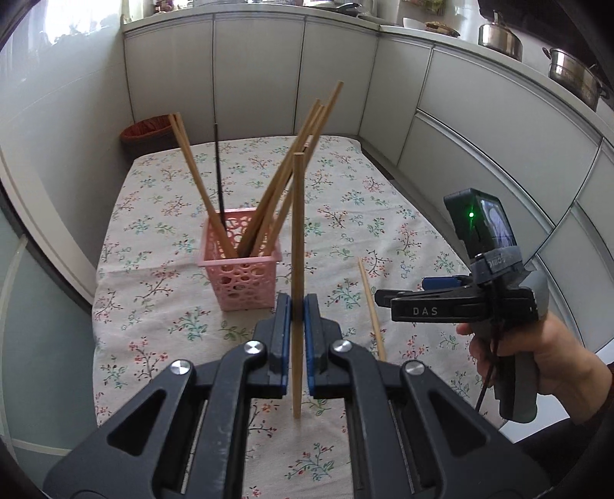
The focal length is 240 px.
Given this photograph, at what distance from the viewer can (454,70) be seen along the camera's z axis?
1.762ft

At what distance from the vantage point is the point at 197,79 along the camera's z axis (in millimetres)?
775

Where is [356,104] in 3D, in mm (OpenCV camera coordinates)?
(327, -748, 1104)

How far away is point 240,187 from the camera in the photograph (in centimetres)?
43.0

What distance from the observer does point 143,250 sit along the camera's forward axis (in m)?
0.313

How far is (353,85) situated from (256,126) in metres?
0.549

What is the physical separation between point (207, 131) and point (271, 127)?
32.1 cm

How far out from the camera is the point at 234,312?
0.890 ft

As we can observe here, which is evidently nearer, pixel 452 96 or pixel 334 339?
pixel 334 339

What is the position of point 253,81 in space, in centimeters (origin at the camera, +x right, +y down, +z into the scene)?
(-19.3, -71.8, 87.0)

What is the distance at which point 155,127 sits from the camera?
0.796 m

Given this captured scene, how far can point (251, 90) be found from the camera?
90.1 centimetres

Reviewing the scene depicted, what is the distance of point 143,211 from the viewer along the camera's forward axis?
36.5 centimetres

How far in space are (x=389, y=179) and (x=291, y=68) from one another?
0.726m

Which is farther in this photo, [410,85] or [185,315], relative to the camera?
[410,85]

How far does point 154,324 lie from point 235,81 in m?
1.013

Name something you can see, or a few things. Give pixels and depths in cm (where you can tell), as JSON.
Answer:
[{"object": "red-brown bin", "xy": [148, 133]}, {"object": "pink perforated basket", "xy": [246, 276], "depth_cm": 22.9}, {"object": "wooden chopstick", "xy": [297, 230], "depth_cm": 10.9}]

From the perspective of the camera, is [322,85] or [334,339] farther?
[322,85]
